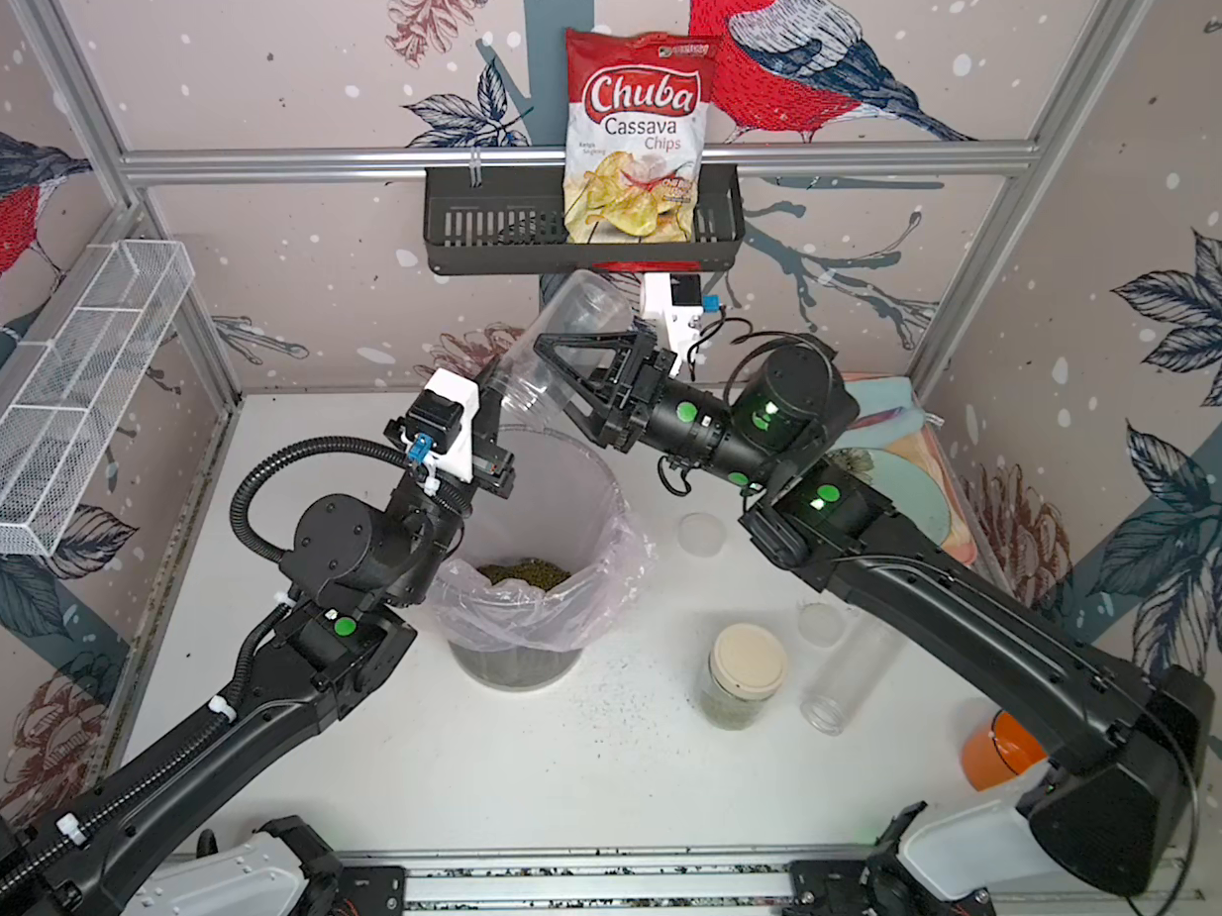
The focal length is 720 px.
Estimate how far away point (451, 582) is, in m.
0.70
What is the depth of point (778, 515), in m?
0.52
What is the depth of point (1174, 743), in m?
0.40
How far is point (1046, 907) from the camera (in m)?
0.75
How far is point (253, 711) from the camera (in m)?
0.47
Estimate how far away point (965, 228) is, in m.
1.07
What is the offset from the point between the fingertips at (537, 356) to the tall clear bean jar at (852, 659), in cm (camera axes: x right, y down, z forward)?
40.3, 34.2, 33.7
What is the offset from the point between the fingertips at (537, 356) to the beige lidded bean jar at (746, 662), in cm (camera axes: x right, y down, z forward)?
22.4, 30.3, 18.9
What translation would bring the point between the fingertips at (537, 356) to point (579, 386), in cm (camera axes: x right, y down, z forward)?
3.1, 2.9, -5.3
